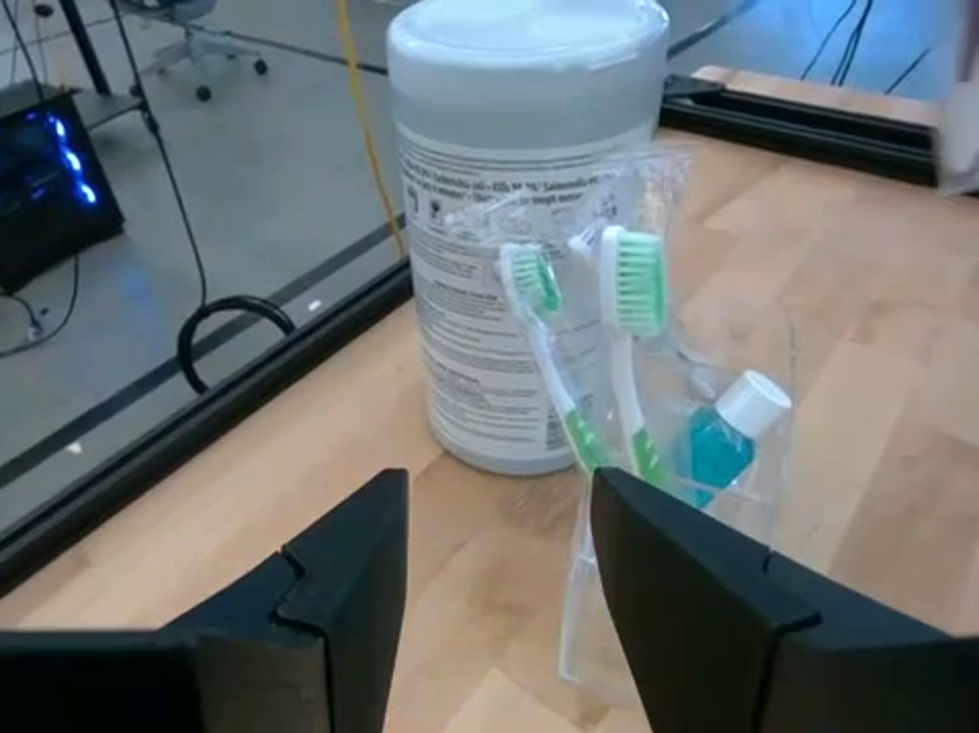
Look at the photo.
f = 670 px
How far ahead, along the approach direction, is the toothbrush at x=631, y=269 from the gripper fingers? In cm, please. Roughly 11.7 centimeters
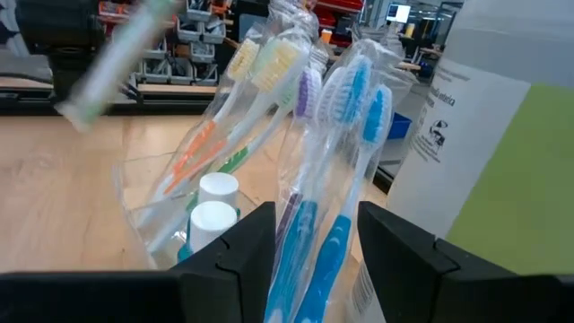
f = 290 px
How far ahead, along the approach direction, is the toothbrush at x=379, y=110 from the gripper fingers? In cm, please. Roughly 3.3 centimeters
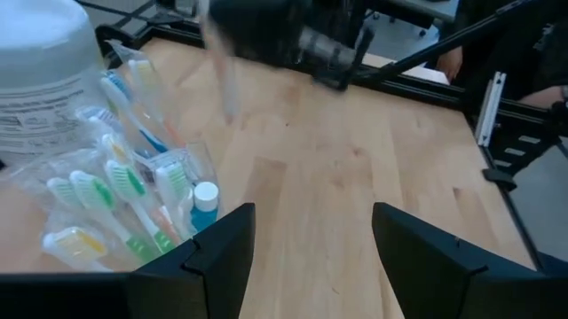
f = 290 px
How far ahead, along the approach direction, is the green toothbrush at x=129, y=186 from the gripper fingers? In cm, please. Roughly 6.8 centimeters
